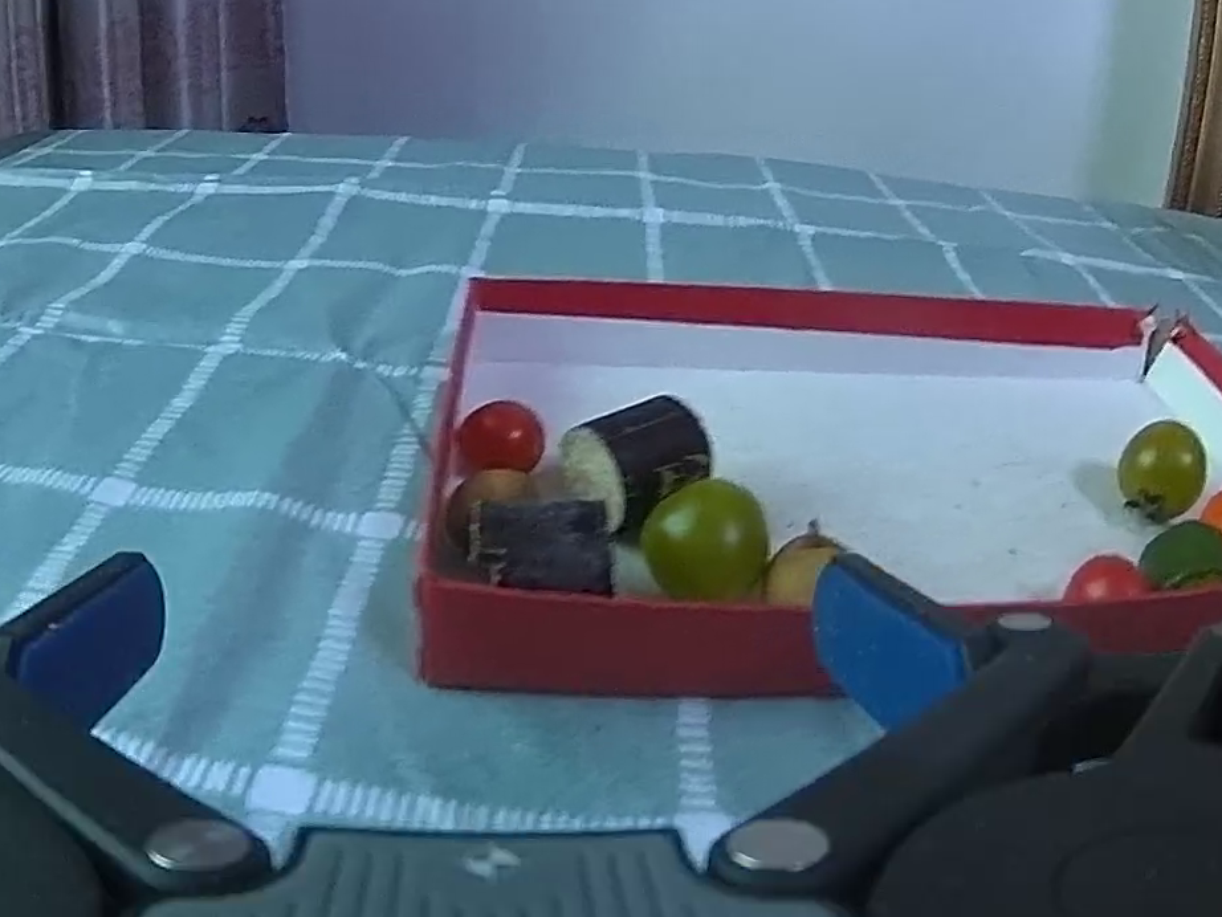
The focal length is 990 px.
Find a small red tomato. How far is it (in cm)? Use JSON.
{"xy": [500, 436], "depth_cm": 29.3}
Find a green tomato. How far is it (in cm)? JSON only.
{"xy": [705, 538], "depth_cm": 23.8}
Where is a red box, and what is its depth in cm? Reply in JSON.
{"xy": [949, 436], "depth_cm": 33.1}
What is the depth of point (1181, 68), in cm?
91.8
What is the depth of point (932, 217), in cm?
60.1
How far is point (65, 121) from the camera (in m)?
1.016
